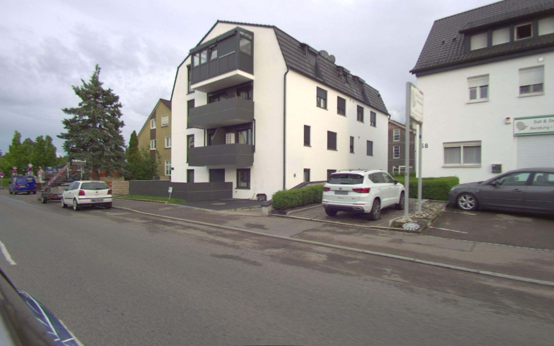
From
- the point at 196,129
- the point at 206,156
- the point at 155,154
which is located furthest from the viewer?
the point at 155,154

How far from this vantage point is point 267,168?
711 inches

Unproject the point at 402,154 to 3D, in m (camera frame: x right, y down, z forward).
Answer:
(21.67, -2.78, 48.26)

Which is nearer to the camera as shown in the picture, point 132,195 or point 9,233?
point 9,233

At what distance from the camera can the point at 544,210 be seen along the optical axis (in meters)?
8.07

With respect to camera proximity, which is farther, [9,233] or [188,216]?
[188,216]

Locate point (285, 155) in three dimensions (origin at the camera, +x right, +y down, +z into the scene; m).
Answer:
(0.74, -0.97, 17.13)

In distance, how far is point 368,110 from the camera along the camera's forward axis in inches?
1054

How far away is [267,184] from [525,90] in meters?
13.9

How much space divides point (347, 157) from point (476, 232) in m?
16.4

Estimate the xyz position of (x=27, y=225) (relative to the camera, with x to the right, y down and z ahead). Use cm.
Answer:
(-824, 176, 967)

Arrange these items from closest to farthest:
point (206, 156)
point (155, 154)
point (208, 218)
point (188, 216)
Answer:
point (208, 218)
point (188, 216)
point (206, 156)
point (155, 154)

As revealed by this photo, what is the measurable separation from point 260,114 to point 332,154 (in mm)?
6478

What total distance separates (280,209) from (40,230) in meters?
7.69

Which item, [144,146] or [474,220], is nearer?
[474,220]

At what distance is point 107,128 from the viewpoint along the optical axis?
98.1 feet

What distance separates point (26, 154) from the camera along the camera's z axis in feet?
182

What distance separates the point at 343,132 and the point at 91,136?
22931mm

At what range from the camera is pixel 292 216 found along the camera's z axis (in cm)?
1043

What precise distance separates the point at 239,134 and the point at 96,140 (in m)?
15.8

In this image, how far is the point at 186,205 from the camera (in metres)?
16.0

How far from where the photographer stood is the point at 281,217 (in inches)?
417

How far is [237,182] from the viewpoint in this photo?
20.1 metres
